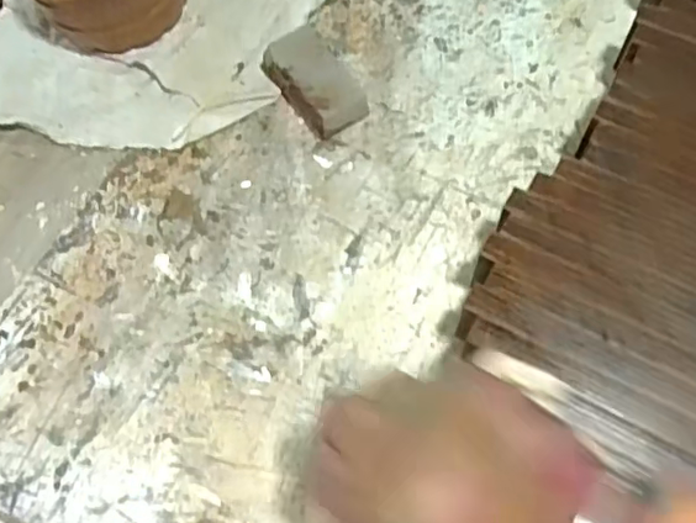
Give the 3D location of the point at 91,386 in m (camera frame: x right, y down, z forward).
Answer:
(-0.140, 0.069, 0.392)

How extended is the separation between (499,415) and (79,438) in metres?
0.229

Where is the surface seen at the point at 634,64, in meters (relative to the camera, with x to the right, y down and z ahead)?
(0.167, -0.114, 0.416)

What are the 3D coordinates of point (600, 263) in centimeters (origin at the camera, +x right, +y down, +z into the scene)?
(12.8, 0.1, 36.4)

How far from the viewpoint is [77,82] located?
0.481 meters

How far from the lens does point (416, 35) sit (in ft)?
1.606

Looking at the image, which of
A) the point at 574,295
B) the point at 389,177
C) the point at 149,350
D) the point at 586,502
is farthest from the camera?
the point at 389,177

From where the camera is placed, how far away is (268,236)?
428 mm

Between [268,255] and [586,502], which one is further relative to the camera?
[268,255]

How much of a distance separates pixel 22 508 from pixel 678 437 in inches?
12.72

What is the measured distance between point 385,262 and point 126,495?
18.8 centimetres

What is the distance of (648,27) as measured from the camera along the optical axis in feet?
1.403

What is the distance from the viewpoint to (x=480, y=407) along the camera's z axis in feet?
0.904

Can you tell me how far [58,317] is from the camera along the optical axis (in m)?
0.408

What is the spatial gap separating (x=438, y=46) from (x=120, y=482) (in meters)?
0.337

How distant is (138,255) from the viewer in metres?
0.425

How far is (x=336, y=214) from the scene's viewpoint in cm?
43.2

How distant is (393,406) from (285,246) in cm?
17.0

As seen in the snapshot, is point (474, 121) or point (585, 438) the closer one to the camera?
point (585, 438)

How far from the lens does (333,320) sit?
1.324ft

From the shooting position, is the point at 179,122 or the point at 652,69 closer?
the point at 652,69

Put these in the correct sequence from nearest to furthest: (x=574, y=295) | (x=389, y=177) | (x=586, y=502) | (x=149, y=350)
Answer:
(x=586, y=502)
(x=574, y=295)
(x=149, y=350)
(x=389, y=177)

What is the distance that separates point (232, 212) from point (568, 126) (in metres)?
0.218
